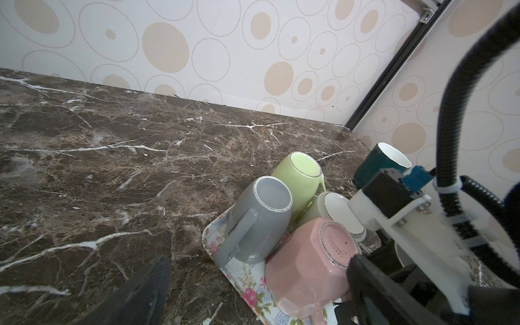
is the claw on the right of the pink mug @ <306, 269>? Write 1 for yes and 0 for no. 0
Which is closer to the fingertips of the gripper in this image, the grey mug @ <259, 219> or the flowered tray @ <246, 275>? grey mug
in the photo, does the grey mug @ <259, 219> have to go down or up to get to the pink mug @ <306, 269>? down
